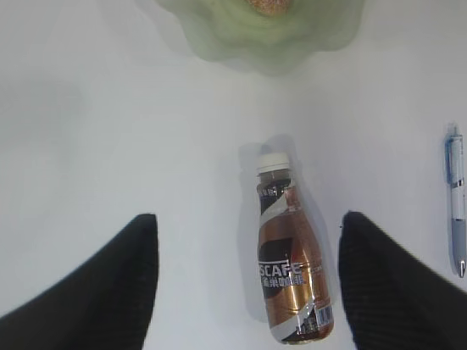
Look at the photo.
What planar move lines the claw up with the bottle, no forward motion (mm)? Format: JSON Positive means right and up.
=> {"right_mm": 42, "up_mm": -174}
How far to the left or right of where the gripper is pointing is the pen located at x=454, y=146 (mm)? Format: JSON Positive means right.
=> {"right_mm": 210}
how far do I still have to push forward to be even with the pen
(in mm) Format: JSON
=> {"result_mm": 288}
how far till the fingertips are even with the bottle
(in mm) Format: JSON
=> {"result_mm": 186}
